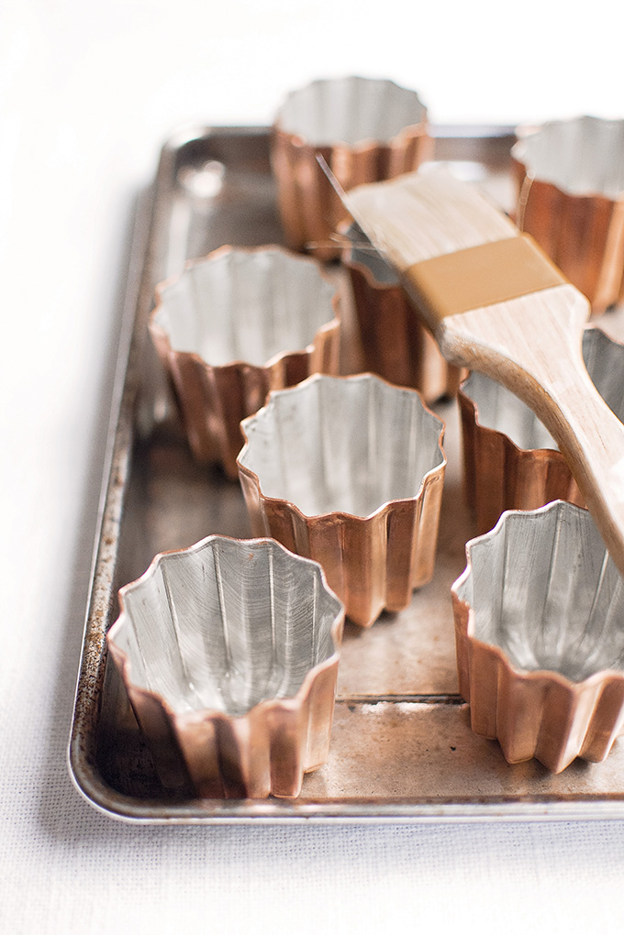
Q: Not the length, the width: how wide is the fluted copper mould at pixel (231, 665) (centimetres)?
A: 5.1 centimetres
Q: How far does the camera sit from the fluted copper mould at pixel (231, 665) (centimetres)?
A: 35.3 centimetres
